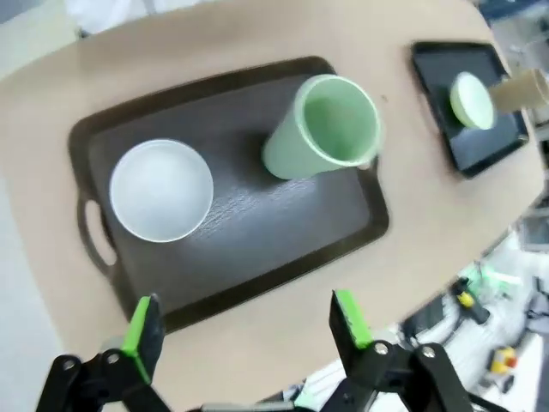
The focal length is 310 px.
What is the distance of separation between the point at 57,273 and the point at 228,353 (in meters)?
0.25

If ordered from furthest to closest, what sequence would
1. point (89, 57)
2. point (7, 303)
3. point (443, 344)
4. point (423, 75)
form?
point (443, 344), point (423, 75), point (89, 57), point (7, 303)

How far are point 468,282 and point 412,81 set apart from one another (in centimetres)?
55.2

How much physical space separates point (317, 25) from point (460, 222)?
17.77 inches

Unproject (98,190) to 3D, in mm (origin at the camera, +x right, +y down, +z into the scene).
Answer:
(-217, -28, 357)

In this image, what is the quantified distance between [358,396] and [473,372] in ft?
3.27

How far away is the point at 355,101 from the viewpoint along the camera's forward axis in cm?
29.6

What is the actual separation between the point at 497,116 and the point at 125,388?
2.767 ft

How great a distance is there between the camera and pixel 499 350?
2.429 ft

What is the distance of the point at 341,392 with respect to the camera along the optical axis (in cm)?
7.9

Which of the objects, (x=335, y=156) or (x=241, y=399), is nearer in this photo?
(x=335, y=156)

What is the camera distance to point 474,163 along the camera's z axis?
0.55m

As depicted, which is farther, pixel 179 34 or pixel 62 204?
pixel 179 34

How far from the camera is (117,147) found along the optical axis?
368 mm

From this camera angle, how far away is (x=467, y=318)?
28.05 inches

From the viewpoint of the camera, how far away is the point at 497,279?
2.352 feet

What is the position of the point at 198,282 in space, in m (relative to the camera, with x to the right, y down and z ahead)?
(-0.089, 0.090, 0.387)

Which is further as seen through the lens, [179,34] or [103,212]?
[179,34]

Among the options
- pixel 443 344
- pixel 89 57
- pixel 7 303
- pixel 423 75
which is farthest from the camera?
pixel 443 344

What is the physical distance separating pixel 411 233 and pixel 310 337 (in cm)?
23.9

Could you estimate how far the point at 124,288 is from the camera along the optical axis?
352 millimetres

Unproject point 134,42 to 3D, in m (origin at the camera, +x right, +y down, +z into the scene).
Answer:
(-0.196, -0.250, 0.381)

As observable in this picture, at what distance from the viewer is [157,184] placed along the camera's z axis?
0.37 m
